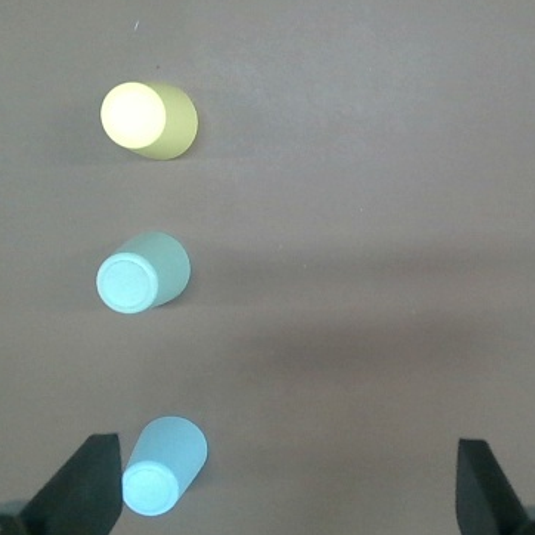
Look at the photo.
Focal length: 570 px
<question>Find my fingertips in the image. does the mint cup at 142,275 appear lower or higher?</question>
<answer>Higher</answer>
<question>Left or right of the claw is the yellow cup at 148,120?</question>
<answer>Left</answer>
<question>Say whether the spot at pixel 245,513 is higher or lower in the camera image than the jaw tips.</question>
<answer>Lower</answer>
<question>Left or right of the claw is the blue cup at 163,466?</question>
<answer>Left</answer>
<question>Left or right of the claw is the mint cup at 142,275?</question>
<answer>Left</answer>
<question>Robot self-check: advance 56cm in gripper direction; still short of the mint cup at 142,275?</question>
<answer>No</answer>
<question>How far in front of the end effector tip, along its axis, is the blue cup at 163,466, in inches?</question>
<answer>Approx. 13.5in</answer>
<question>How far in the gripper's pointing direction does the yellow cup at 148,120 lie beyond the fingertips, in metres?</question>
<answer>Approx. 0.346m</answer>
